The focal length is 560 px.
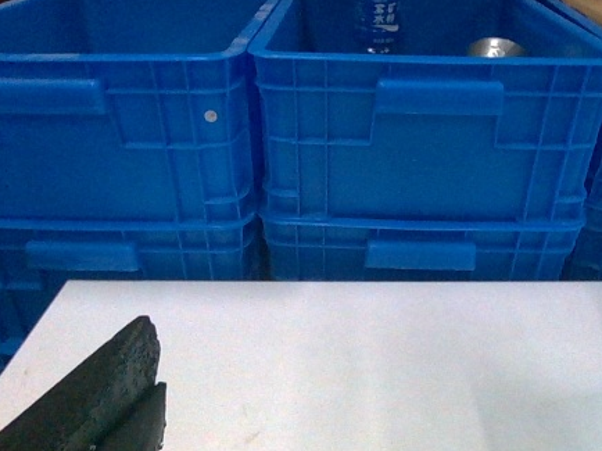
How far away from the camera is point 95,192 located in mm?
515

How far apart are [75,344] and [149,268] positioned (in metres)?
0.10

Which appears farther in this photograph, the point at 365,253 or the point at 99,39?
the point at 99,39

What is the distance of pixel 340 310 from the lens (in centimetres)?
50.2

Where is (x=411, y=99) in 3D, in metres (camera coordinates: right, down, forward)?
(0.089, -0.103, 0.448)

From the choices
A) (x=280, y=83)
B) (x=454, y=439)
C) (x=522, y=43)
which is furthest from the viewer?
(x=522, y=43)

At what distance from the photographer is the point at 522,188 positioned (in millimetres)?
501

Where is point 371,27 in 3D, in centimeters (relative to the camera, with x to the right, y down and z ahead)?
(9.3, -26.5, 73.6)

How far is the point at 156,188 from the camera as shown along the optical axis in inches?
19.95

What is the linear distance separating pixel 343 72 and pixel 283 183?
0.12 m

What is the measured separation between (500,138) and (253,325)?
26.8 cm

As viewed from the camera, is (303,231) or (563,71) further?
(303,231)

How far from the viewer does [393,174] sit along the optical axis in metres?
0.50

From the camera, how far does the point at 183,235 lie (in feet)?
1.74

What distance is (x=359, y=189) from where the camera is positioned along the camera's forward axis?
0.52 meters

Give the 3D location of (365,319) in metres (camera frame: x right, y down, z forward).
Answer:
(0.056, 0.082, 0.490)

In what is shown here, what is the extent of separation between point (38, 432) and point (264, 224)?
46.5 cm

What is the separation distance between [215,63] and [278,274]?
0.738ft

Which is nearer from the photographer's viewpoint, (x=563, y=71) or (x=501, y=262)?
(x=563, y=71)

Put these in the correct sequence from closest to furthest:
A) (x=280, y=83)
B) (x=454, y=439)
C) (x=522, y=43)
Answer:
(x=454, y=439), (x=280, y=83), (x=522, y=43)

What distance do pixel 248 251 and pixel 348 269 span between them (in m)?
0.10

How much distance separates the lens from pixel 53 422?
7.8 centimetres

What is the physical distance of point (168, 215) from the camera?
1.711ft
